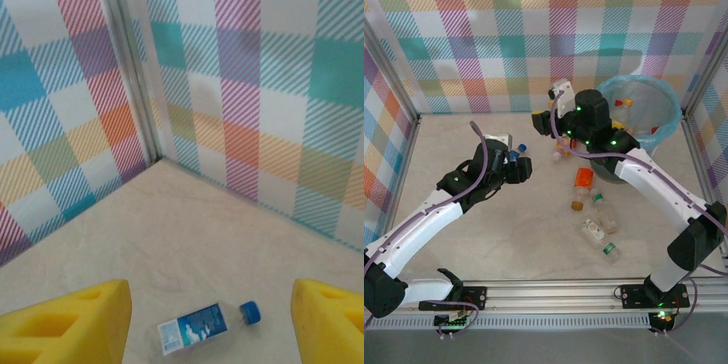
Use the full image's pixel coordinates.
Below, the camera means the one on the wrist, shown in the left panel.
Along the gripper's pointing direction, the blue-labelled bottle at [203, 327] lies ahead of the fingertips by 206 millimeters.
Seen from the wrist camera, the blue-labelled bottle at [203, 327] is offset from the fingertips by 6 millimeters to the left.
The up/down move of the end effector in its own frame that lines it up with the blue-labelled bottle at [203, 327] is 280 millimeters down.
